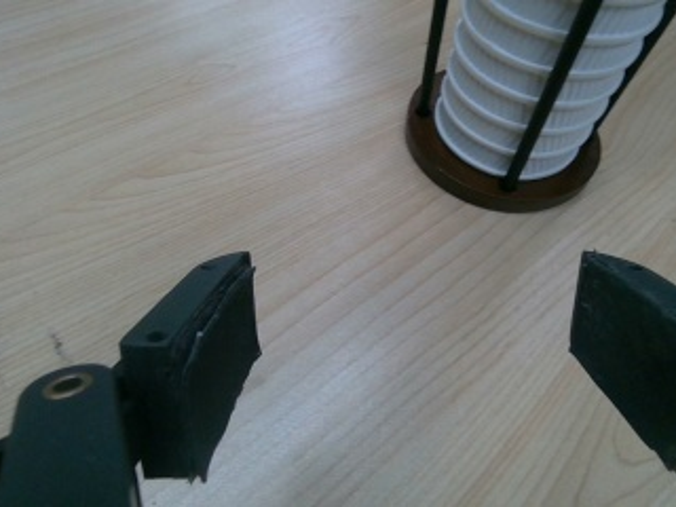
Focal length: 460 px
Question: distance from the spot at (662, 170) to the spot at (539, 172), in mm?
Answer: 88

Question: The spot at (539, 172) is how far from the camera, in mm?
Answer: 222

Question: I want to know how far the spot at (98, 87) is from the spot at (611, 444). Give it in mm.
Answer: 313

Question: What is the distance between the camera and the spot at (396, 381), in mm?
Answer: 181

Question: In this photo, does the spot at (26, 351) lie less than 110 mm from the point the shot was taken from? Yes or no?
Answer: No.

